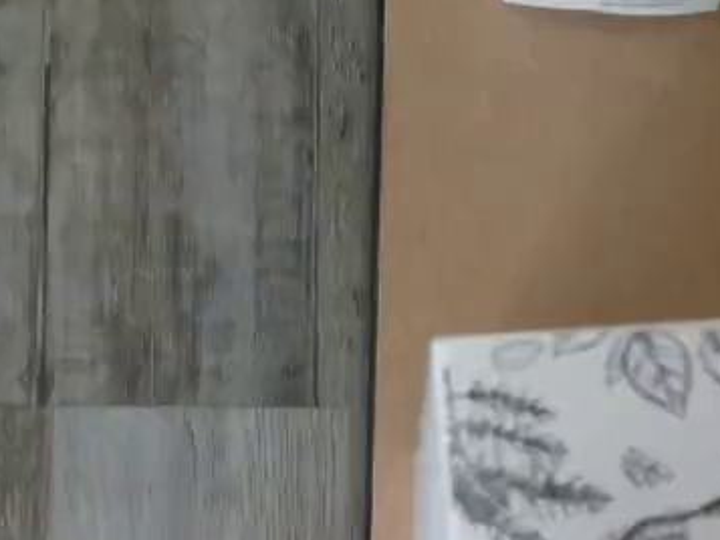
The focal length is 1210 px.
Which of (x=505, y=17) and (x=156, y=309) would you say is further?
(x=156, y=309)

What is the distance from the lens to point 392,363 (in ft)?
1.032

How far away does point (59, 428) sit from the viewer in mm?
381

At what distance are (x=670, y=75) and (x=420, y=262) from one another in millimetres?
85

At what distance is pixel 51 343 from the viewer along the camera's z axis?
387mm

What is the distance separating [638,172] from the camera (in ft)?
1.064

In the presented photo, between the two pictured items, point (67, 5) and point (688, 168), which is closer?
point (688, 168)

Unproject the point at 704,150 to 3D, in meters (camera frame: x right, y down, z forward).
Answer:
(0.092, -0.032, 0.325)

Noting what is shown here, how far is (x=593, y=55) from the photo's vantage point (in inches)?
13.03

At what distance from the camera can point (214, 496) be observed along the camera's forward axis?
1.238 feet

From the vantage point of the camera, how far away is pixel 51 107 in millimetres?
404

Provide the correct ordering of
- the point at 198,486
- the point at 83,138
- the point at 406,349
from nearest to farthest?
the point at 406,349 → the point at 198,486 → the point at 83,138

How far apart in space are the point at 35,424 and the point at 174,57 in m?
0.128

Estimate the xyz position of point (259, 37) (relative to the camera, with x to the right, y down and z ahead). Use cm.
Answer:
(-3.3, -7.7, 41.1)

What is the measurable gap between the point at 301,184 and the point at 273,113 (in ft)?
0.084

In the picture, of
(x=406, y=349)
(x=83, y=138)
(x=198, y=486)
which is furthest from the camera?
(x=83, y=138)

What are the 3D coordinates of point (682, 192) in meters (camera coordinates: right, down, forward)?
(0.086, -0.021, 0.323)

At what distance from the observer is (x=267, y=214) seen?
398 mm

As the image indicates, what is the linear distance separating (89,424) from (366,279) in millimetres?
99

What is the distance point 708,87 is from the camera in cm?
32.9

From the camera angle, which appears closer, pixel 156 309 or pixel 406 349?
pixel 406 349

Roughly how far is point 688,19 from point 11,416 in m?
0.233

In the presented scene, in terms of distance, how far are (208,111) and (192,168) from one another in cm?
2.0
